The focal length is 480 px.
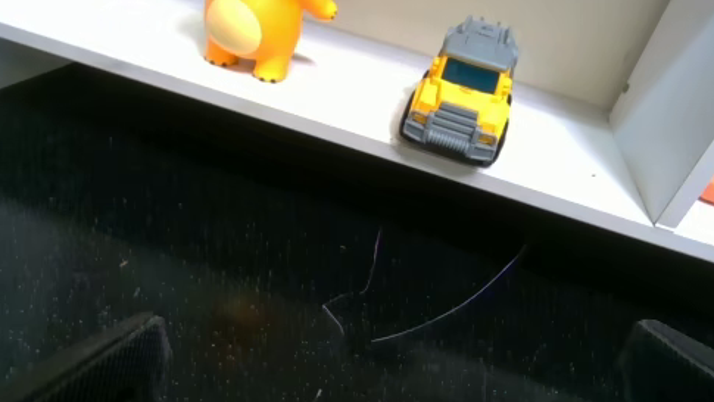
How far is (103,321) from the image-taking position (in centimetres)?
26.5

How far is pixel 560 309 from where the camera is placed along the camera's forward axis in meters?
0.34

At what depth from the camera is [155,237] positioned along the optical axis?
12.84 inches

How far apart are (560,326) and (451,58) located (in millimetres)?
197

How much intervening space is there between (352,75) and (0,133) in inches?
11.38

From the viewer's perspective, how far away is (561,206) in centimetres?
29.4

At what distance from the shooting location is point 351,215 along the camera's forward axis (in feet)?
1.27

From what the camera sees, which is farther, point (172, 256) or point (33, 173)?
point (33, 173)

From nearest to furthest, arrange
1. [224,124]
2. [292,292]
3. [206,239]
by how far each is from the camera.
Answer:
[292,292] < [206,239] < [224,124]

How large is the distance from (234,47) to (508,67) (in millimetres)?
179

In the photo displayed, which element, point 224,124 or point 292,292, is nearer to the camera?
point 292,292

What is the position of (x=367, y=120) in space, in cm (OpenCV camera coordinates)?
(0.7, -5.4, 32.0)

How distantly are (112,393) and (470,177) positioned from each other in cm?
25.0

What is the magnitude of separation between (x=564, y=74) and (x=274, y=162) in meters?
0.28

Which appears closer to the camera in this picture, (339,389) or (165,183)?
(339,389)

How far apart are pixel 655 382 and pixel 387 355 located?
0.685ft

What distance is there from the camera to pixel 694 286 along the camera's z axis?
1.280ft

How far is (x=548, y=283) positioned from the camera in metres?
0.36

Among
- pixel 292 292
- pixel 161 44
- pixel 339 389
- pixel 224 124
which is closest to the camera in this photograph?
pixel 339 389

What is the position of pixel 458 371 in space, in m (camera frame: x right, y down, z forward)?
(0.061, 0.102, 0.282)

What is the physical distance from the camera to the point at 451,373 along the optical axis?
280mm

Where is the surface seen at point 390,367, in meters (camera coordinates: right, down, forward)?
(0.020, 0.096, 0.275)

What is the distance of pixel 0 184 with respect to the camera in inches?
13.40
